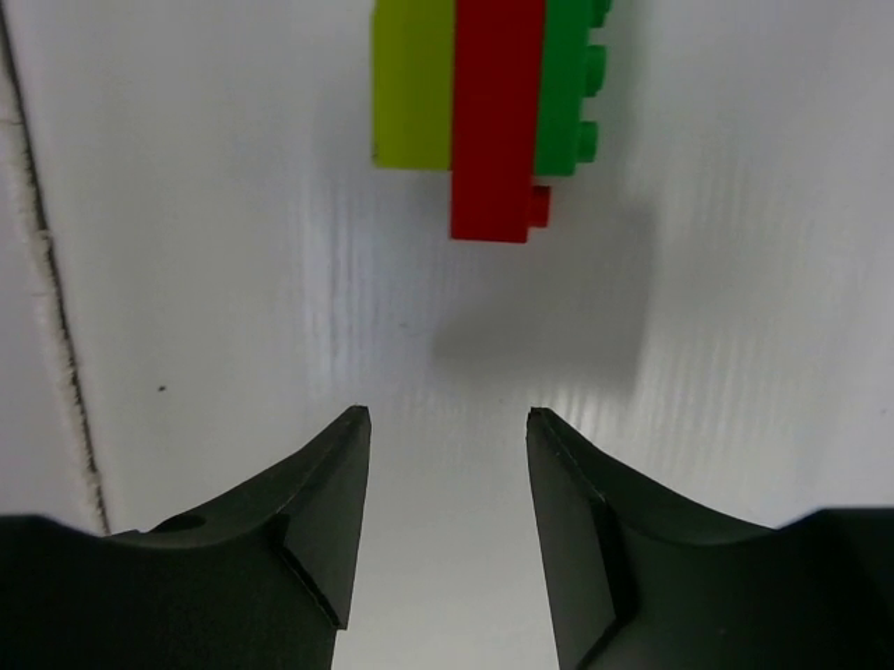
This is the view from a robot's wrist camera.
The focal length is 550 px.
Prompt: lateral offset of the yellow-green brick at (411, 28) from the gripper fingers? Give it in millimetres.
Response: 7 millimeters left

Prompt: If the gripper moves 60 millimeters in the direction it points, is it still short of the yellow-green brick, or not?
A) No
B) Yes
Response: A

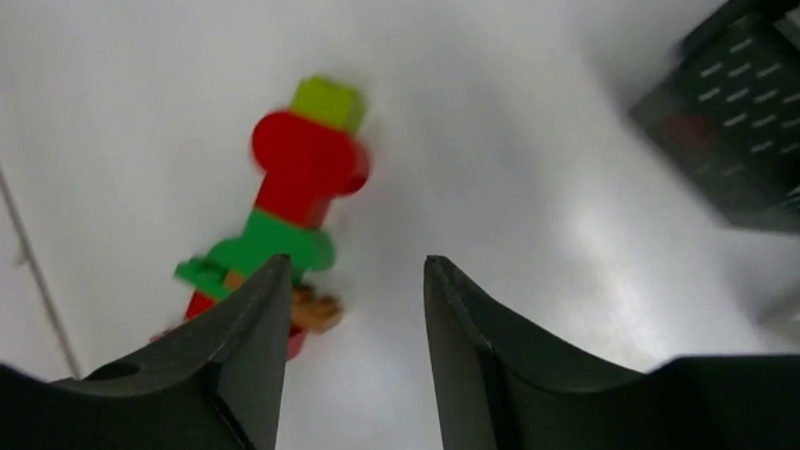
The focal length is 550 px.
Prompt: lateral offset of the yellow-green lego at (324, 101) from the gripper fingers? Give it in millimetres.
Response: 19 millimeters left

Prompt: If the gripper moves 70 millimeters in the direction it points, is it still short of the yellow-green lego at (324, 101), or not?
A) No
B) Yes
Response: B

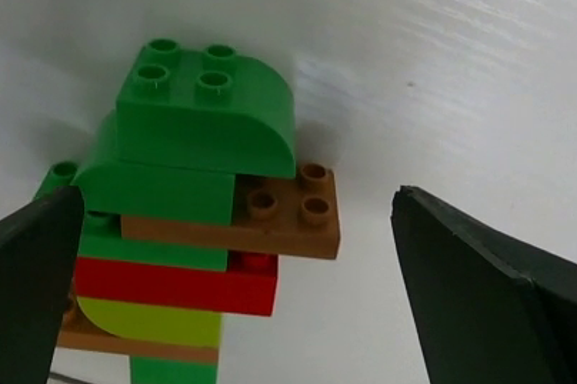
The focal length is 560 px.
Prompt: lateral offset of the long green plastic brick at (212, 109) from the gripper fingers? Give it in millimetres.
Response: 6 millimeters left

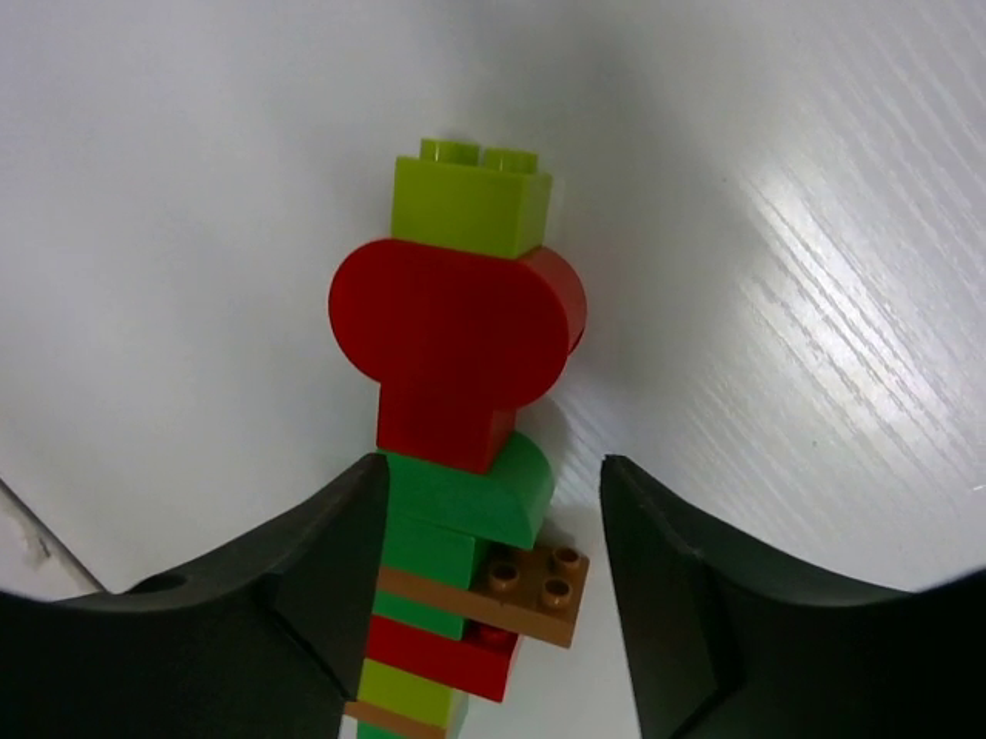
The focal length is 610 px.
Prompt: lateral offset of the yellow-green lego at (464, 199) from the gripper fingers? Give it in millimetres.
Response: 6 millimeters left

